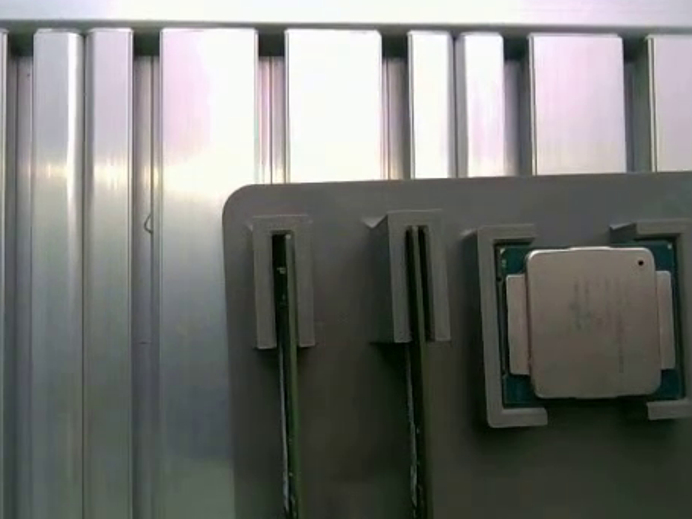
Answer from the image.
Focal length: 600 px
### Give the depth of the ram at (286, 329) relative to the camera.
15.9 centimeters.

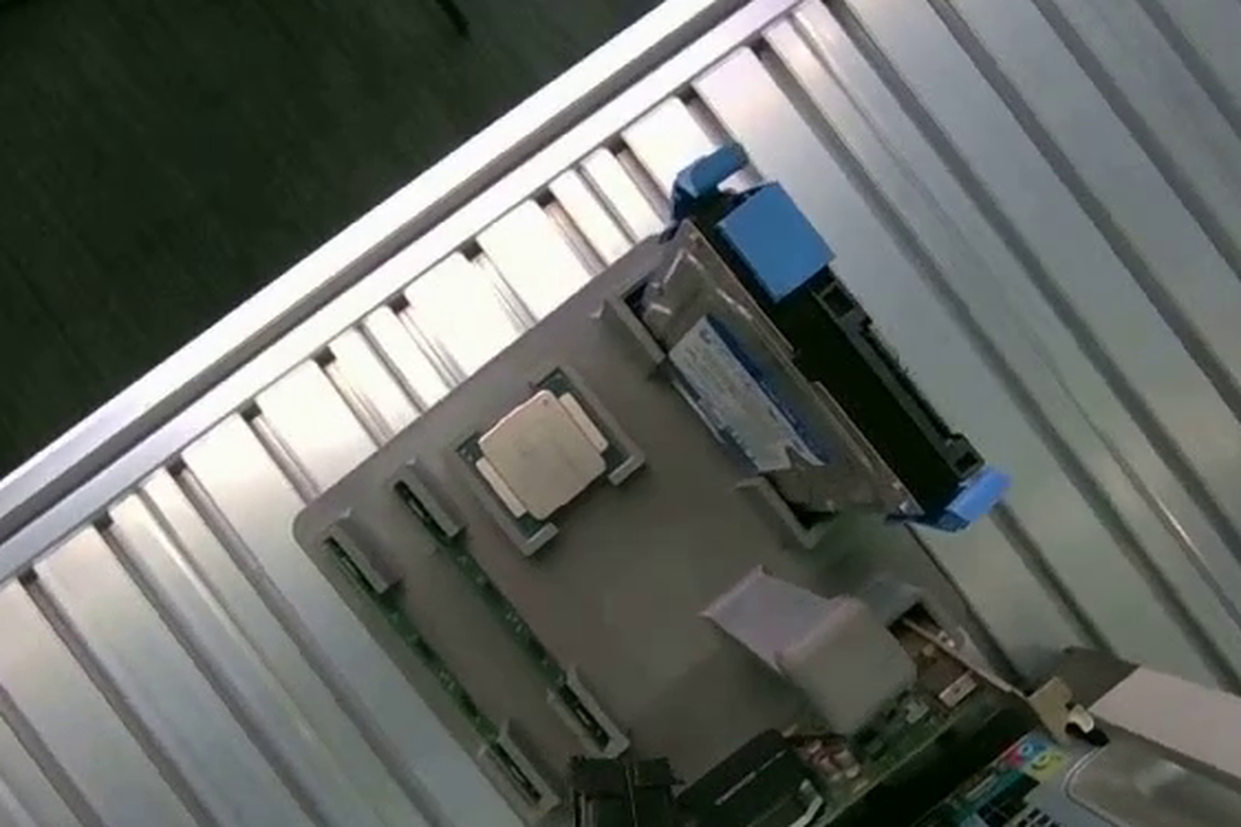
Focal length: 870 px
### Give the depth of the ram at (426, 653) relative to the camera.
35.7 centimeters.

